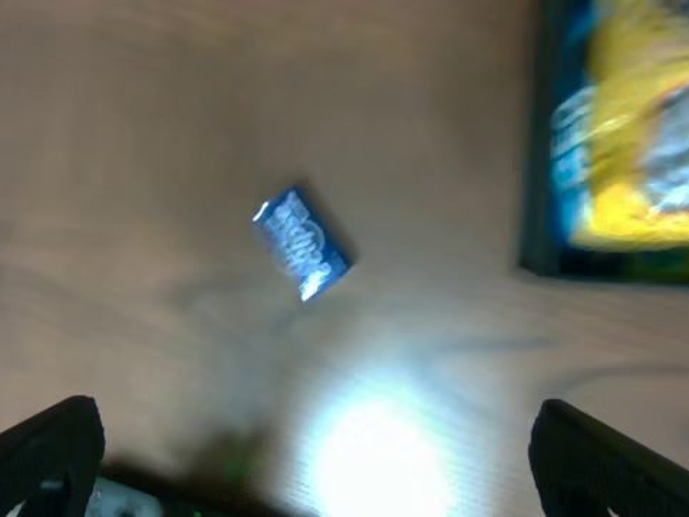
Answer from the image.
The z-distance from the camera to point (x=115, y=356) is 40.2 centimeters.
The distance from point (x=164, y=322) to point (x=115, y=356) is 6.1 centimeters.
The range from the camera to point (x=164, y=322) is 39.2 centimeters.
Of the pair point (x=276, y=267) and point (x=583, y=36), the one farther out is point (x=276, y=267).
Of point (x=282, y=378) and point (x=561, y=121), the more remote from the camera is point (x=282, y=378).
